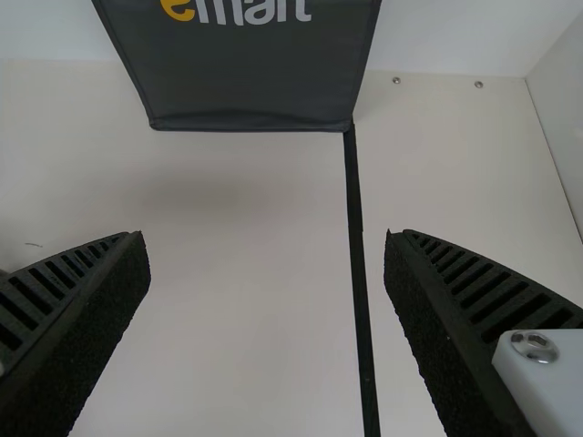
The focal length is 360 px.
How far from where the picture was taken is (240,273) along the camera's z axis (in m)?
0.442

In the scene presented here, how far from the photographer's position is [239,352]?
40.3 centimetres

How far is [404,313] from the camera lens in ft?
0.324

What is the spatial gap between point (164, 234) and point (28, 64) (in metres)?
0.389

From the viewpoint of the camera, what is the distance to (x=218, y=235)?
461 millimetres

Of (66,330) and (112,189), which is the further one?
(112,189)

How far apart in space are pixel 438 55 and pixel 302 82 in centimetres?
27.1

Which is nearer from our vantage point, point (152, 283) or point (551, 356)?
point (551, 356)

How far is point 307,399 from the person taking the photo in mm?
387

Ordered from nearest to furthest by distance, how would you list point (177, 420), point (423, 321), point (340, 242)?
point (423, 321)
point (177, 420)
point (340, 242)

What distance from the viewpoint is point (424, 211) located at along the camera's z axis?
49.1 cm

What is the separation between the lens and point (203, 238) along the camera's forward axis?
18.09 inches

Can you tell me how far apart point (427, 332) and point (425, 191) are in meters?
0.455

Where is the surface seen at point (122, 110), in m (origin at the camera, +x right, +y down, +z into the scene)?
(-0.257, -0.163, 0.539)

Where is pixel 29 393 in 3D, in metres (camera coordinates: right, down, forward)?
(-0.046, 0.031, 0.062)

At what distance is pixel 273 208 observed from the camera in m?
0.481

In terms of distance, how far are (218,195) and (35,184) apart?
0.819 ft

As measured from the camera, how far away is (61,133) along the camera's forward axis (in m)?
0.517

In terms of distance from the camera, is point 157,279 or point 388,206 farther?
point 388,206

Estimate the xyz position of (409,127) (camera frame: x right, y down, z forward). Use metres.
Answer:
(0.181, -0.139, 0.551)

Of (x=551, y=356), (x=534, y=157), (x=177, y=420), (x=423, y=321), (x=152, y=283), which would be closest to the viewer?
(x=551, y=356)

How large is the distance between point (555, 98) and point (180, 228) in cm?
58.5

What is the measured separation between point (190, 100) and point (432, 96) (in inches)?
14.98
